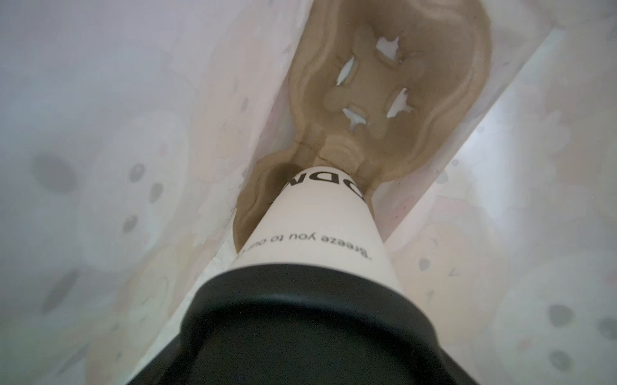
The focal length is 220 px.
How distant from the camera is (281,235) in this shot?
0.238 ft

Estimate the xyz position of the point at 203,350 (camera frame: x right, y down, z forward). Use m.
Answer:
(-0.026, 0.036, 0.055)

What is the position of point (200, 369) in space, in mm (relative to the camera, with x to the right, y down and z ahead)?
(-25, 38, 52)

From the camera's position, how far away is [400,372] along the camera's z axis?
0.05 m

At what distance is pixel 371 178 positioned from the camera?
0.489 feet

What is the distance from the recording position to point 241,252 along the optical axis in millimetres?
75

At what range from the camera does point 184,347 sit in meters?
0.07

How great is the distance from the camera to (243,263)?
6.5cm

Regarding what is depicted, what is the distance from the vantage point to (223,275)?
0.197 feet

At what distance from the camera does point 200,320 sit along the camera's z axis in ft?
0.19

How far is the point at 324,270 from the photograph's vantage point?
0.190 ft
